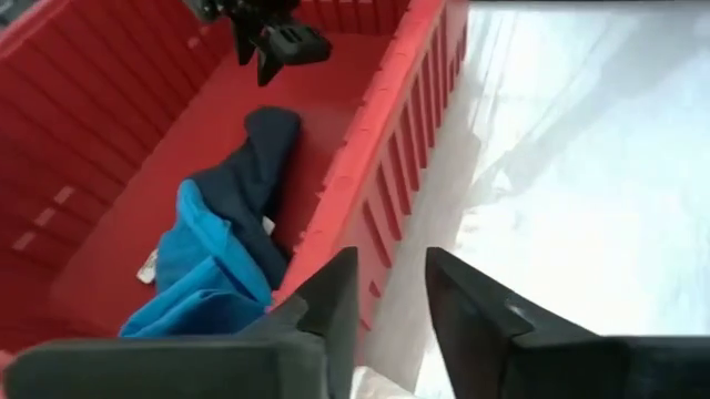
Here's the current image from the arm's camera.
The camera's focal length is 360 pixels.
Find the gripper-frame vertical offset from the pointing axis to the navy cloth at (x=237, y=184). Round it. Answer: Go 0.06 m down.
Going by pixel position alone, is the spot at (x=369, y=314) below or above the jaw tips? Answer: In the photo, the spot at (x=369, y=314) is below the jaw tips.
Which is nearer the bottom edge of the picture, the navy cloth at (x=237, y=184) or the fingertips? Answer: The fingertips are closer to the bottom edge than the navy cloth at (x=237, y=184).
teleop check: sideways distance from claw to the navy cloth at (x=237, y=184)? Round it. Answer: About 0.14 m to the left, I think.
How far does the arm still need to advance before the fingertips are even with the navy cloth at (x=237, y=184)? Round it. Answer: About 0.28 m along the axis.
